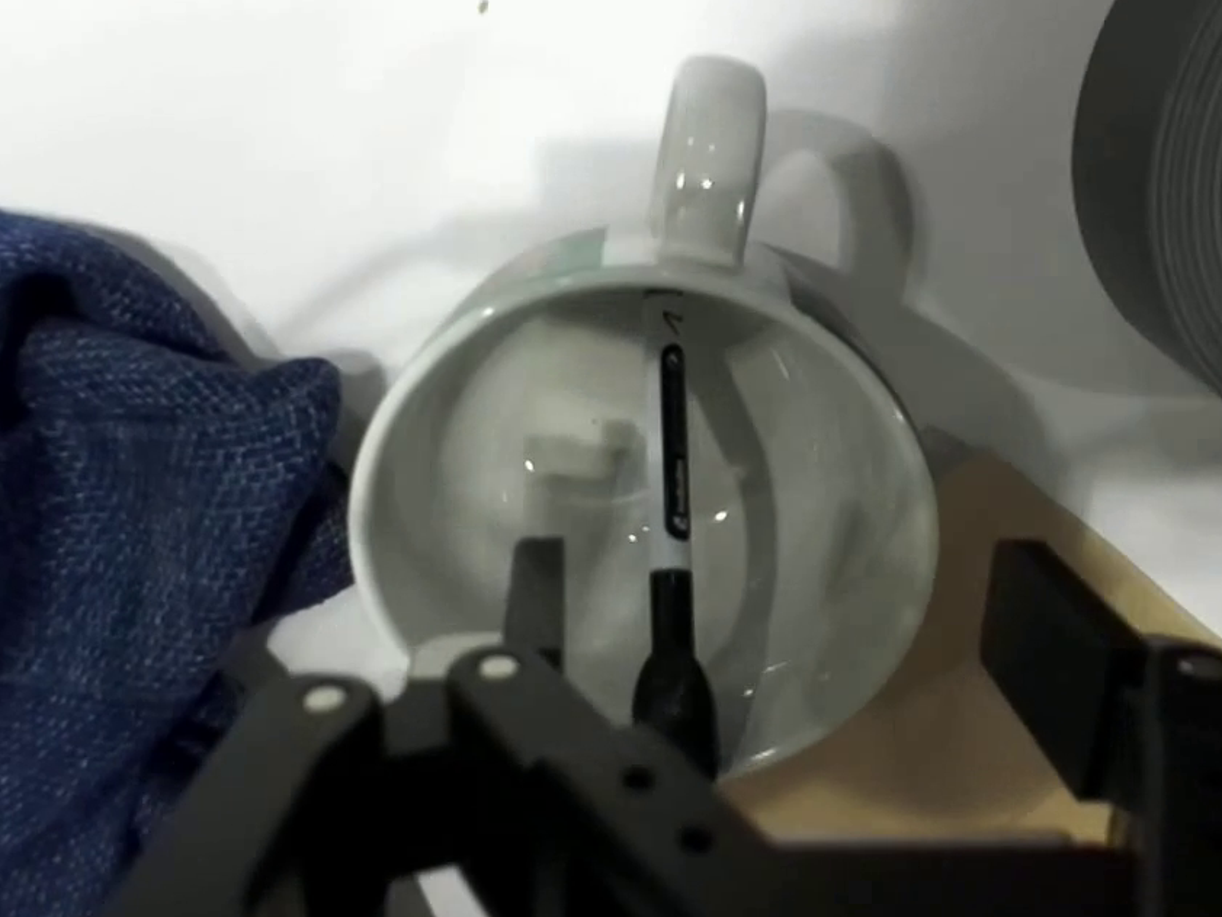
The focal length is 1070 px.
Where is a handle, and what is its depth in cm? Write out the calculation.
Position in the image: (711, 156)
Opposite edges: (659, 151), (761, 168)
Span in the image = √((761 - 659)² + (168 - 151)²) = 103 px
Actual span ≈ 2.0 cm
Distance = focal length · actual span / span in the image = 1070 · 2.0 / 103 = 20.8 cm
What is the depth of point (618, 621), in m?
0.30
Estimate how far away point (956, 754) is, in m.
0.34
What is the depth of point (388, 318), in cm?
28.9
